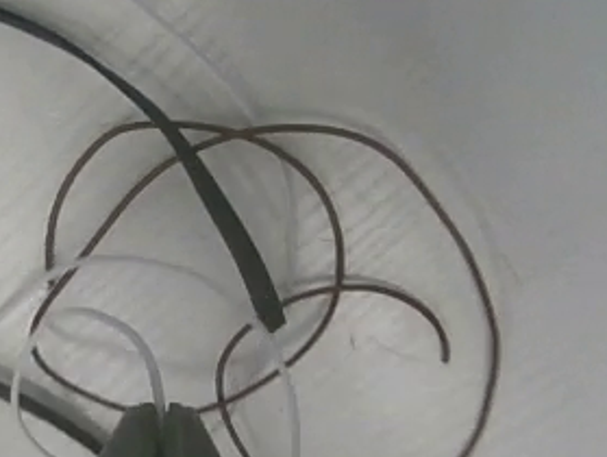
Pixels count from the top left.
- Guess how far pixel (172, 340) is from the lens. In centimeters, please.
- 22.2 centimeters
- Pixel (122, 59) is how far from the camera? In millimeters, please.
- 207 millimeters
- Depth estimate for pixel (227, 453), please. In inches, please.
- 9.1 inches
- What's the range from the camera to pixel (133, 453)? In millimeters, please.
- 119 millimeters
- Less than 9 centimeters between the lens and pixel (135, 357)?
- no
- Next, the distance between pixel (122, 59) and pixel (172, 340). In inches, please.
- 2.8 inches
